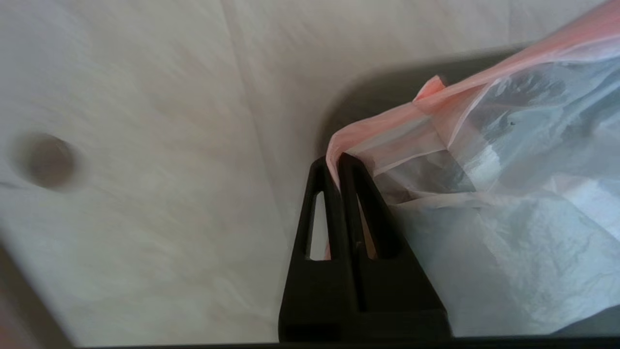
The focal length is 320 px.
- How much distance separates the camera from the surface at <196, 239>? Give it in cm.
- Depth: 38.3 centimetres.
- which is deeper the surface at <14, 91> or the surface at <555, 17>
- It would be the surface at <555, 17>.
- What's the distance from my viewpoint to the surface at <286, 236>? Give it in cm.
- Approximately 40.1 centimetres.
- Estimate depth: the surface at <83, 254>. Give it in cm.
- About 36.9 centimetres.
